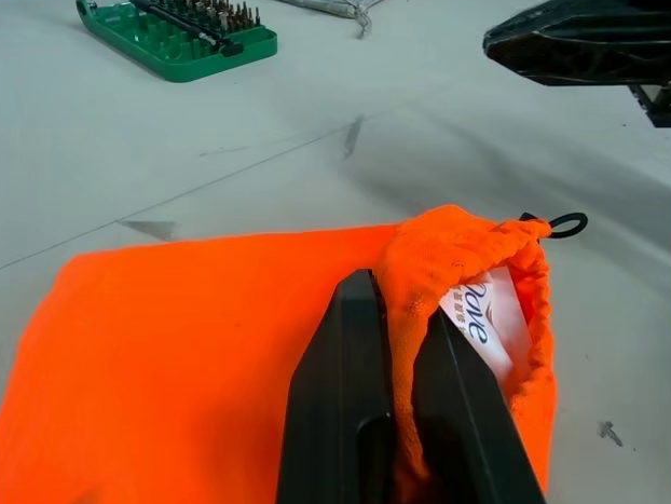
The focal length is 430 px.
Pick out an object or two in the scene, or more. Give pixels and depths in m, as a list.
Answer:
- white tube (488, 319): 0.103 m

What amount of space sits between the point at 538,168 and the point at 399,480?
238 mm

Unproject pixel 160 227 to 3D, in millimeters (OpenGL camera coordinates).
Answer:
(-83, 12, -202)

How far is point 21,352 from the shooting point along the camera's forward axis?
0.138 meters

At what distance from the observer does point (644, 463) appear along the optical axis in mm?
135

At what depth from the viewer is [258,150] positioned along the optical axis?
0.831 ft

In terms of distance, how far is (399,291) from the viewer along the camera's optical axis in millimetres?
78

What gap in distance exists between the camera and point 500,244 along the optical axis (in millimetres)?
110

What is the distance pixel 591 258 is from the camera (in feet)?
0.656

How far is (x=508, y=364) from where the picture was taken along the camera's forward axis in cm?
9.8

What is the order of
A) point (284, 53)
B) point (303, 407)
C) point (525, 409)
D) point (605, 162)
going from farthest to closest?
1. point (284, 53)
2. point (605, 162)
3. point (525, 409)
4. point (303, 407)

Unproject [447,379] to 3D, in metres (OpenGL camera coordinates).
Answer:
(0.016, -0.019, -0.063)

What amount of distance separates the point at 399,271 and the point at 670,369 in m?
0.143

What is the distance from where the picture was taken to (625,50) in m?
0.146

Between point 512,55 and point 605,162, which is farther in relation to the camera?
point 605,162

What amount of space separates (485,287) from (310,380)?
63mm

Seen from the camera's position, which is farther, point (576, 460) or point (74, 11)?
point (74, 11)

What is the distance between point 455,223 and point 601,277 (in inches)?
4.72
